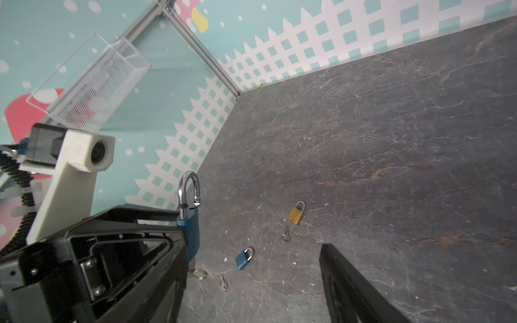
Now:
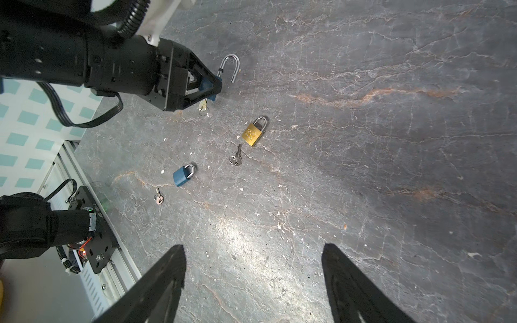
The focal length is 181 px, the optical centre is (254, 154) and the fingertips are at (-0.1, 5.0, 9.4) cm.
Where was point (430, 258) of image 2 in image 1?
[480, 300]
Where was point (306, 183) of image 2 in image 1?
[347, 248]
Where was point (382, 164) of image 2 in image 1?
[402, 221]
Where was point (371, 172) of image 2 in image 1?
[396, 229]
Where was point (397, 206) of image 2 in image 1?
[429, 254]
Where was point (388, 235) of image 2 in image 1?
[433, 283]
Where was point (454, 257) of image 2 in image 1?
[501, 294]
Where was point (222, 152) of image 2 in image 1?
[274, 234]
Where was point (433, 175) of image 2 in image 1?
[446, 222]
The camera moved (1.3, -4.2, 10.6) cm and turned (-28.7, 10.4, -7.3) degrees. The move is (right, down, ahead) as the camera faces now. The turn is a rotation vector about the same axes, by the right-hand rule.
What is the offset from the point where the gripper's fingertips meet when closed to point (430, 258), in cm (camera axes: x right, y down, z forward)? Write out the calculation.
Match in image 1: (480, 300)
Lens distortion: small
With the camera's turn undone = (480, 300) rotated by (28.7, -10.4, 7.3) degrees = (369, 192)
Disparity in y = 192 − 258 = -66 px
Pixels from centre = 192 − 154 = 38 px
Depth = (focal length × move down − pixels from centre × move ahead) ÷ disparity = (181 × (-4.2) − 38 × 10.6) ÷ (-66) = (-760.2 − 402.8) ÷ (-66) = -1163 ÷ (-66) = 17.6 cm
Right of the camera ≈ 17.2 cm
Down from the camera ≈ 9.5 cm
From the fingertips = (right, down, depth) − fingertips = (17.2, 9.5, 17.6) − (-0.1, 5.0, 9.4) = (17.3, 4.5, 8.2) cm
Is that point where the fingertips would close? no
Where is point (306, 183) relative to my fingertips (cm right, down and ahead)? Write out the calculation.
Match in image 1: (347, 248)
Lens distortion: small, but non-square pixels can throw off triangulation
Depth by eye ≈ 22.9 cm
Right of the camera ≈ 6.6 cm
Down from the camera ≈ 3.4 cm
From the fingertips = (right, down, depth) − fingertips = (6.6, 3.4, 22.9) − (-0.1, 5.0, 9.4) = (6.7, -1.6, 13.5) cm
Is that point where the fingertips would close? no
